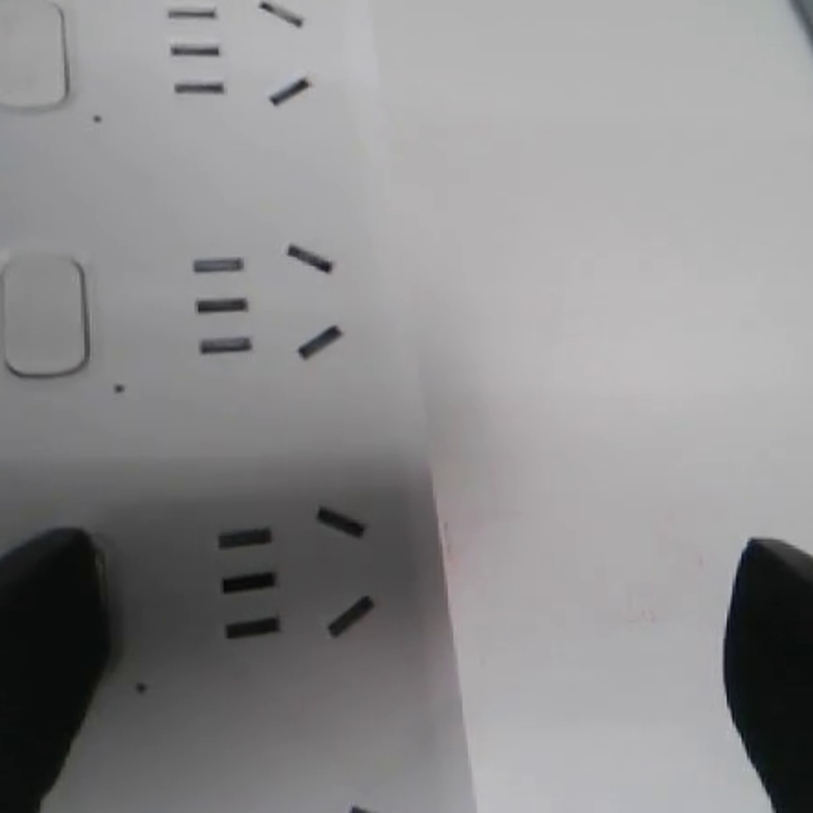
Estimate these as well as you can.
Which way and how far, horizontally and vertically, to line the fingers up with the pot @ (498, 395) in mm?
not in view
How far should the fingers shift up or down, in the wrist frame, to be in line with the free switch @ (43, 318) in mm?
40 mm up
